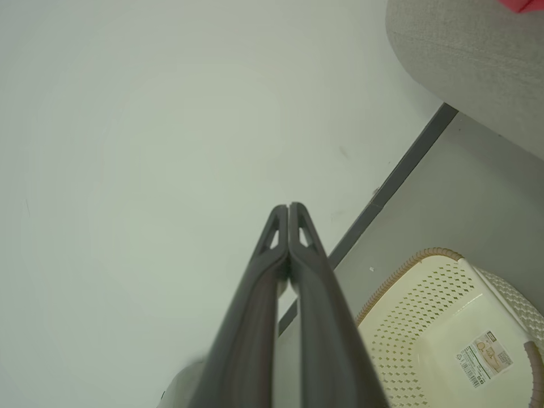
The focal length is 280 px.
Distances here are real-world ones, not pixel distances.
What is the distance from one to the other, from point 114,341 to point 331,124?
42.68 inches

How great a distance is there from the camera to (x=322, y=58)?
19.31 inches

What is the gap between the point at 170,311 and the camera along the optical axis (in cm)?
94.6

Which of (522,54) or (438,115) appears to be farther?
(438,115)

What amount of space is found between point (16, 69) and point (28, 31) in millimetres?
72

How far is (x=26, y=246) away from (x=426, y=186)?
969mm

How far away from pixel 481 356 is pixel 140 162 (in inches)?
27.55

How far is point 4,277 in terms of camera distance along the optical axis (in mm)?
752

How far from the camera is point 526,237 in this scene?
415mm

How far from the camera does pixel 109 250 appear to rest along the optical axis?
738 mm

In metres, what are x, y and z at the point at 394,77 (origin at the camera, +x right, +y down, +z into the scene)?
(0.229, -0.237, 0.523)

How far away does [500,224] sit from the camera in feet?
1.489

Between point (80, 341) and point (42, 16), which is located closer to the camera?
point (42, 16)

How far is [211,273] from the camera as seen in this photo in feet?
2.756

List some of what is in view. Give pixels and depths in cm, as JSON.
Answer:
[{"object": "basket", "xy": [410, 317], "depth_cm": 50.1}]

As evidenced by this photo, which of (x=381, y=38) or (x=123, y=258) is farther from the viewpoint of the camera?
(x=123, y=258)

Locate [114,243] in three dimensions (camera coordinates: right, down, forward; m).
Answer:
(-0.408, 0.102, 0.727)

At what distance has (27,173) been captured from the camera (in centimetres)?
56.6
